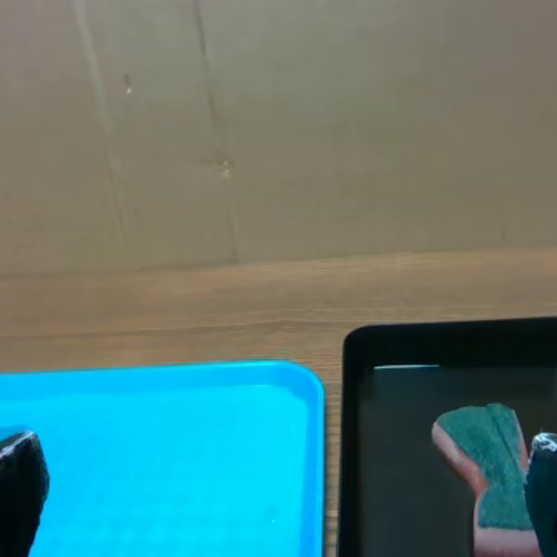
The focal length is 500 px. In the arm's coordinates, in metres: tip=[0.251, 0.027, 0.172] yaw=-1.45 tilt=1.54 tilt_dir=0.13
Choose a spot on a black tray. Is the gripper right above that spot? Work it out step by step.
Black tray: at (543, 364)
Where the gripper would land: below the image
Gap right in the image: about 0.177 m
Gap up in the image: about 0.247 m
Image right, in the arm's axes = (cos(yaw), sin(yaw)) = (cos(-1.45), sin(-1.45)) = (0.121, -0.993)
Image up, in the arm's axes = (-sin(yaw), cos(yaw)) = (0.993, 0.121)
Move = gap right * image right + gap up * image up = 0.177 * (0.121, -0.993) + 0.247 * (0.993, 0.121) = (0.267, -0.146) m
Goal = tip + move = (0.251, 0.027) + (0.267, -0.146) = (0.518, -0.119) m
Length of the move = sqrt(0.267^2 + (-0.146)^2) = 0.304 m
Lined up (within 0.02 m)? 0.304 >= 0.02, so no
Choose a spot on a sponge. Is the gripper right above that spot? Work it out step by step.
Sponge: at (478, 440)
Where the gripper would land: below the image
Gap right in the image: about 0.095 m
Gap up in the image: about 0.154 m
Image right, in the arm's axes = (cos(yaw), sin(yaw)) = (cos(-1.45), sin(-1.45)) = (0.121, -0.993)
Image up, in the arm's axes = (-sin(yaw), cos(yaw)) = (0.993, 0.121)
Move = gap right * image right + gap up * image up = 0.095 * (0.121, -0.993) + 0.154 * (0.993, 0.121) = (0.164, -0.076) m
Goal = tip + move = (0.251, 0.027) + (0.164, -0.076) = (0.415, -0.049) m
Length of the move = sqrt(0.164^2 + (-0.076)^2) = 0.181 m
Lined up (within 0.02 m)? 0.181 >= 0.02, so no
